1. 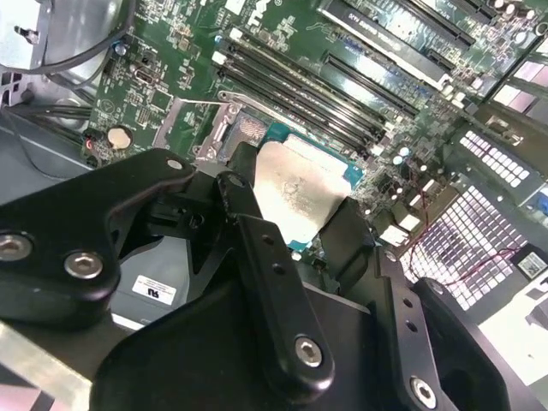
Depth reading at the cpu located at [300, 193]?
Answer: 14.5 centimetres
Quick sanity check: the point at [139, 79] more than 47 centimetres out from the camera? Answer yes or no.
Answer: no
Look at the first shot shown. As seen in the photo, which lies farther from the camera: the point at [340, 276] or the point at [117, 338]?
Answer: the point at [340, 276]
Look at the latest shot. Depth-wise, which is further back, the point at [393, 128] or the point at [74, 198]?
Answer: the point at [393, 128]
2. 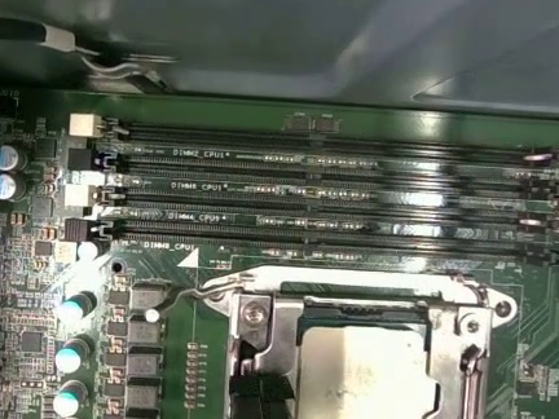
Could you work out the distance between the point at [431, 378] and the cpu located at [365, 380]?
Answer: 2.2 centimetres
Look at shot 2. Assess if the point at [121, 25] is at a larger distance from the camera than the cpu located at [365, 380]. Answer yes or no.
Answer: no
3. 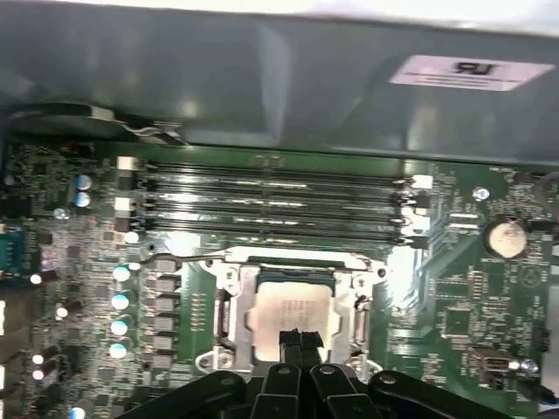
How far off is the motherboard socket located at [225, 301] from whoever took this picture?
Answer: 18.8 centimetres
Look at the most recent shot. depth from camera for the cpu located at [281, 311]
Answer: 18.4 centimetres
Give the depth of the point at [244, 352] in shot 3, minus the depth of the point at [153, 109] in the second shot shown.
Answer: 2.5 centimetres
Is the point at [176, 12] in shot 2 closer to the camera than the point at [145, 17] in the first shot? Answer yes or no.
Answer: yes
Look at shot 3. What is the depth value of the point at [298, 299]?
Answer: 18.4 centimetres
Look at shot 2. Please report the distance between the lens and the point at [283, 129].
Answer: 16.6 centimetres
